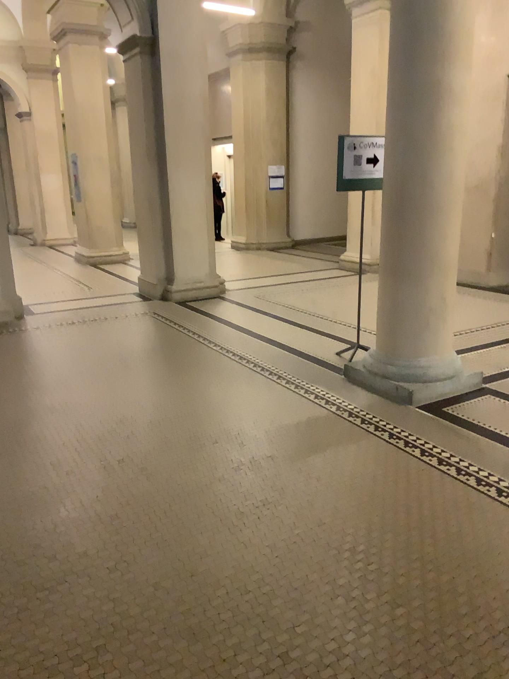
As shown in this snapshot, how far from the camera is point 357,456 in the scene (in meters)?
3.17

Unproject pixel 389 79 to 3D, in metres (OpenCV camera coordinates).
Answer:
(0.89, -1.65, 3.69)

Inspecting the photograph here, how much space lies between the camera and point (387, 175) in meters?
3.87

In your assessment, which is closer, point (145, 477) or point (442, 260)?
point (145, 477)

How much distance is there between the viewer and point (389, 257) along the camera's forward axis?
4.03m

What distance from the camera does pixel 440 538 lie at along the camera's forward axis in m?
2.43

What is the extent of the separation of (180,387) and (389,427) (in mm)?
1561

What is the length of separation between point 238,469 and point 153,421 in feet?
2.75

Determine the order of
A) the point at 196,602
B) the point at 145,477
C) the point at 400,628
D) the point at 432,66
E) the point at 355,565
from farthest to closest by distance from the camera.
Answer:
the point at 432,66 → the point at 145,477 → the point at 355,565 → the point at 196,602 → the point at 400,628

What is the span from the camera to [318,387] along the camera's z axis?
416 centimetres

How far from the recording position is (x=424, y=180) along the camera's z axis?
3.68 metres

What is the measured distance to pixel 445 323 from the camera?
13.0 feet

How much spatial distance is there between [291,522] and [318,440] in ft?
2.81

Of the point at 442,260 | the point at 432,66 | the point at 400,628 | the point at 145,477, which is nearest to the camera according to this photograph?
the point at 400,628

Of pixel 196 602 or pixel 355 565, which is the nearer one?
pixel 196 602

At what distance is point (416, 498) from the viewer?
2729 mm

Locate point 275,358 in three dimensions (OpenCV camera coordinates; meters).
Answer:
(0.19, 0.22, 4.73)

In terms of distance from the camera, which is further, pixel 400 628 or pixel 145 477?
pixel 145 477

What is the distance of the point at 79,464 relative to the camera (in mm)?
3139

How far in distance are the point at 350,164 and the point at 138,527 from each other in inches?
121

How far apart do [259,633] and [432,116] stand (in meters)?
3.12

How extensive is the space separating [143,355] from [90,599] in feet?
9.40

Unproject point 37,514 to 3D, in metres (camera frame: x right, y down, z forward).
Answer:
(-1.02, 0.86, 2.67)
